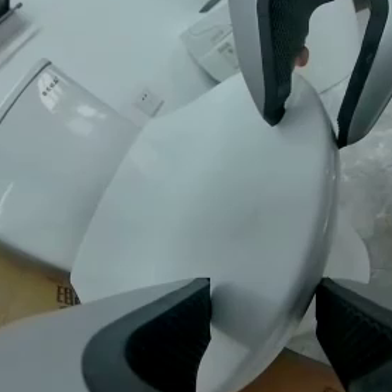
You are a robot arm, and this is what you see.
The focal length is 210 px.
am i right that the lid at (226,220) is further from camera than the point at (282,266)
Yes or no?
Yes.
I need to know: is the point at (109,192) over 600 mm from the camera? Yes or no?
No.
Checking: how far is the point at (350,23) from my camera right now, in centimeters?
The point at (350,23) sits about 46.0 cm away.
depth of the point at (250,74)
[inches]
Close to 4.3 in.
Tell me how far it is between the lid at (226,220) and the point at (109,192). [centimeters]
About 37.3 cm.
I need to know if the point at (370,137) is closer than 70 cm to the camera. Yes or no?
Yes.
